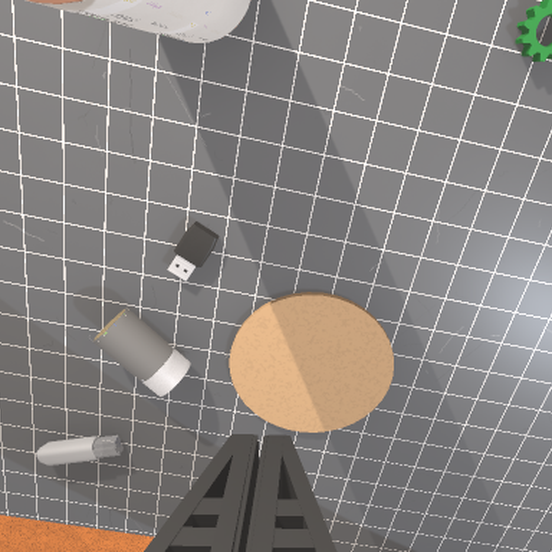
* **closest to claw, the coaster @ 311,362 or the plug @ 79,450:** coaster
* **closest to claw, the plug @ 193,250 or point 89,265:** plug @ 193,250
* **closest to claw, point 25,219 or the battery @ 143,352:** battery @ 143,352
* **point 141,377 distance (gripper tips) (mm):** 191
